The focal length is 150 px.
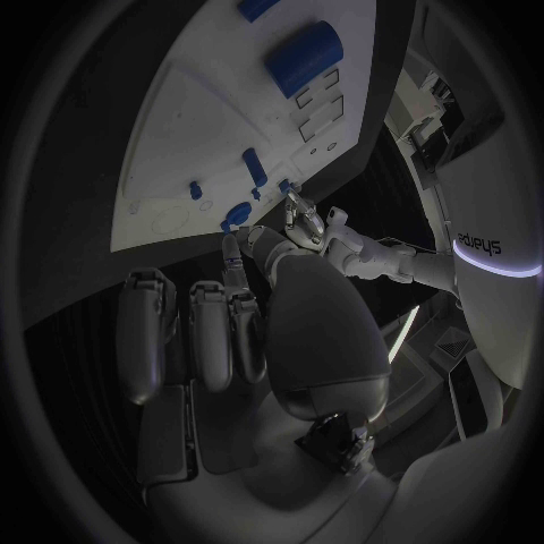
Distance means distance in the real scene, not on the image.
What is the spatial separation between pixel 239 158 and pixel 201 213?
114mm

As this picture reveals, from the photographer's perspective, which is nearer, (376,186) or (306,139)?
(306,139)

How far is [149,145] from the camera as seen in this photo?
8.2 centimetres

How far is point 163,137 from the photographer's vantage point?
8.5 centimetres

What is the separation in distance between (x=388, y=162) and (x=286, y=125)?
1379mm

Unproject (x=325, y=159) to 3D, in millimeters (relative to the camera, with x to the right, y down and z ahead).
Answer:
(132, -207, 300)

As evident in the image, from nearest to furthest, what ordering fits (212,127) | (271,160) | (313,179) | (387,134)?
(212,127)
(271,160)
(313,179)
(387,134)

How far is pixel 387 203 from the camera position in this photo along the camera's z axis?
3.340 ft

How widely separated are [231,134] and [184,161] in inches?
2.03

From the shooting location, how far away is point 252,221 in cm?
43.2

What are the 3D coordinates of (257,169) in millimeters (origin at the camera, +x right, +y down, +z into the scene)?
(-12, -93, 159)

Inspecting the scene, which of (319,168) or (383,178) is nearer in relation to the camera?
(319,168)

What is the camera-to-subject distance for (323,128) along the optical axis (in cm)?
19.9

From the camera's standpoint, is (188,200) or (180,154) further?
(188,200)

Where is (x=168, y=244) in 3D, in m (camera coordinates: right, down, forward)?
(-0.195, -0.042, 0.257)

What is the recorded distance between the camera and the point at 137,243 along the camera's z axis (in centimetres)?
18.4

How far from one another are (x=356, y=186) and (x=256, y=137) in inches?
51.33

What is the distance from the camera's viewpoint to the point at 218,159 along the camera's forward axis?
0.477 feet

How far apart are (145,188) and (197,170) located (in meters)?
0.06

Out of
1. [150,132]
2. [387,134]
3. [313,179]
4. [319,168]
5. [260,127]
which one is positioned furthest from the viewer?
[387,134]

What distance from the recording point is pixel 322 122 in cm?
16.0

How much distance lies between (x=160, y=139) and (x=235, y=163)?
98 millimetres

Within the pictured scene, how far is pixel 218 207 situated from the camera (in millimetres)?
258
